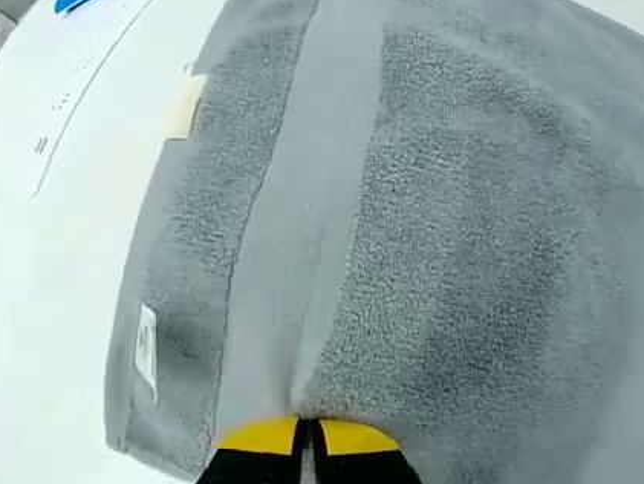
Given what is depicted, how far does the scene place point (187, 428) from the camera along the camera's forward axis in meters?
0.116

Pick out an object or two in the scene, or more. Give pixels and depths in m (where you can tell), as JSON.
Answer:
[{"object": "grey towel", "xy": [458, 219], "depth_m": 0.119}, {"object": "small white label", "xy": [146, 346], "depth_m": 0.130}, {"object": "white table", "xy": [13, 250]}]

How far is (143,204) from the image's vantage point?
0.150 metres

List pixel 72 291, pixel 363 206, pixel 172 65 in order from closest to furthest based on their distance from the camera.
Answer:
pixel 363 206 → pixel 72 291 → pixel 172 65

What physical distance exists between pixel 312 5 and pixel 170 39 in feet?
0.341

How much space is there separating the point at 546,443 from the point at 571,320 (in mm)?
54

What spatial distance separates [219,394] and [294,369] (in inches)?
1.39

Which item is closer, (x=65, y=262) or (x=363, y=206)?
(x=363, y=206)

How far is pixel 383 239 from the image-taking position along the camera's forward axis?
12.2cm

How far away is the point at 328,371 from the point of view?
113mm

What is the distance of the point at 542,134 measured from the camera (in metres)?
0.123

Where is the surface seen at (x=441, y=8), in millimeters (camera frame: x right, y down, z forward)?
(69, -140, 145)

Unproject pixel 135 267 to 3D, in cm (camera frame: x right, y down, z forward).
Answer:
(-9.3, 1.1, 14.3)

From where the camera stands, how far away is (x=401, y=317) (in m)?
0.114

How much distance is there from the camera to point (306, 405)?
10.9cm

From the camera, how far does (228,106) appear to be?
15.3cm

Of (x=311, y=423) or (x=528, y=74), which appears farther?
(x=528, y=74)

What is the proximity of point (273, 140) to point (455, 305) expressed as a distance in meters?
0.105
